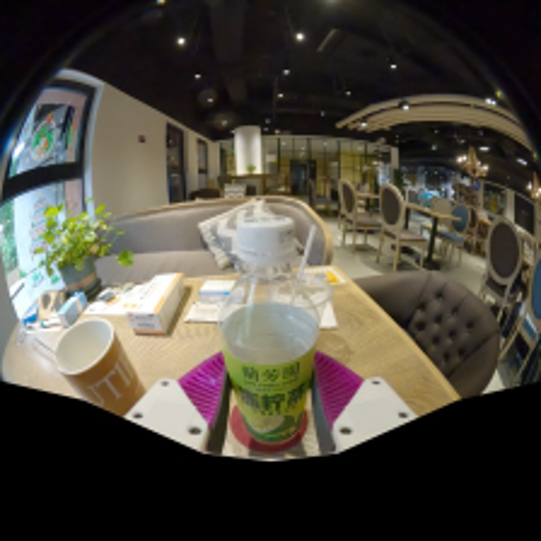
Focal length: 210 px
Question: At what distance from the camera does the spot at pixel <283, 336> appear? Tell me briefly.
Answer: Depth: 0.09 m.

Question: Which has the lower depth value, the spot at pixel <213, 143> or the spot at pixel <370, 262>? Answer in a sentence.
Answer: The spot at pixel <370, 262> is closer.

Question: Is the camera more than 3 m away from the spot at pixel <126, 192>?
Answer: no

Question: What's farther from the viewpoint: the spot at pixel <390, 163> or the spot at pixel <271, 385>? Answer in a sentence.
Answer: The spot at pixel <390, 163> is farther.

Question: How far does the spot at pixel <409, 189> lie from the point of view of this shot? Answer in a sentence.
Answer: The depth is 5.17 m.

